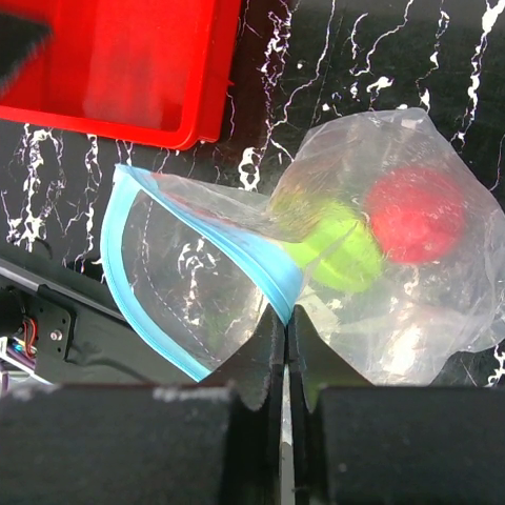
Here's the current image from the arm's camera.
Operator: Can you estimate how far the bag located at 456,305 is from the red tray located at 130,63?
Options: 148 cm | 79 cm | 42 cm | 23 cm
Robot: 42 cm
Operator: width of the apple located at 415,216?
Options: 2 cm | 4 cm | 1 cm | 8 cm
Robot: 8 cm
Operator: I need to know which of the red tray located at 130,63 and the bag located at 456,305 is farther from the camera.
Options: the bag | the red tray
Robot: the red tray
Operator: What depth does the camera see the apple located at 415,216 at?
Options: 21 cm | 59 cm | 35 cm
Robot: 35 cm
